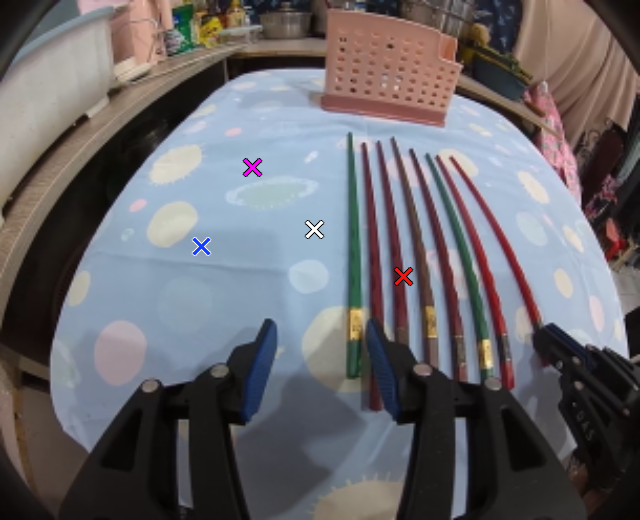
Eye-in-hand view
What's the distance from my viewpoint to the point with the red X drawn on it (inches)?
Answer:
Around 6.0 in
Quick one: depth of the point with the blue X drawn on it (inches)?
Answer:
Around 6.3 in
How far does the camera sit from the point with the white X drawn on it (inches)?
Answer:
Around 6.8 in
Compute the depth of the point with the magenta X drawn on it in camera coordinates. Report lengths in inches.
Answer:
Around 8.2 in
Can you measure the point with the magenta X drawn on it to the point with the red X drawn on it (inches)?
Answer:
Around 6.3 in
